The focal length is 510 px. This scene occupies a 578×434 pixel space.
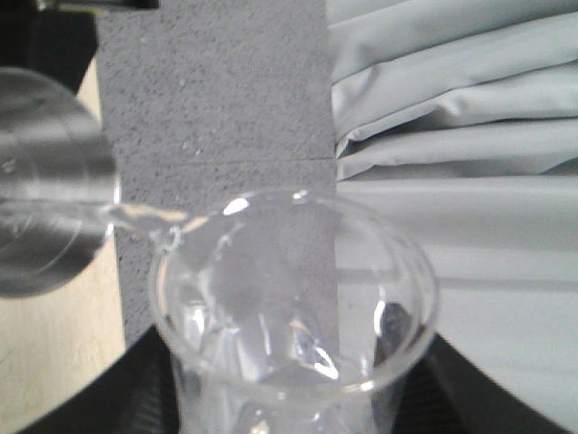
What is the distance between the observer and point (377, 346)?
0.129m

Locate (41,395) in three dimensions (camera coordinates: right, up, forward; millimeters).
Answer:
(-124, -89, 262)

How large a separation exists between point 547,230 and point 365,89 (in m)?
0.232

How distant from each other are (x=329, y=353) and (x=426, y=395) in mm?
22

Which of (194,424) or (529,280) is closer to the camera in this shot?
(194,424)

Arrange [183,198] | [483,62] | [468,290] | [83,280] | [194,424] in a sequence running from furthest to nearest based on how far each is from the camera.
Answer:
[468,290]
[483,62]
[183,198]
[83,280]
[194,424]

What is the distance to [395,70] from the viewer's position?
0.532 m

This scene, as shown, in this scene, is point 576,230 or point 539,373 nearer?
point 576,230

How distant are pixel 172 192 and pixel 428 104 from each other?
26.8cm

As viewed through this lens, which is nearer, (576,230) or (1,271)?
(1,271)

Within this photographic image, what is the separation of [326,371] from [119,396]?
3.9 centimetres

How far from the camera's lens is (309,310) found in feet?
0.362

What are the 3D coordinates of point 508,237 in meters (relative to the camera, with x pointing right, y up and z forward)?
(0.217, -0.021, 0.507)

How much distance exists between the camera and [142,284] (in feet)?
1.113

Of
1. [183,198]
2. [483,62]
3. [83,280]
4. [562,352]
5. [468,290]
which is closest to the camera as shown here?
[83,280]

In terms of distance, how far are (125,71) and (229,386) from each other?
1.002ft

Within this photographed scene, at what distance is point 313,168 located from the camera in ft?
1.755

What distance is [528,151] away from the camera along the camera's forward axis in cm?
45.8

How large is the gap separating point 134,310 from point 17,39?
0.244 metres

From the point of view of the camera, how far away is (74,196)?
0.387ft

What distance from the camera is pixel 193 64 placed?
1.243ft

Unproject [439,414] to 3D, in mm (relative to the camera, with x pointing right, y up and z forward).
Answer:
(24, -31, 82)

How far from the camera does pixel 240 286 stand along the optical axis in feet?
0.337
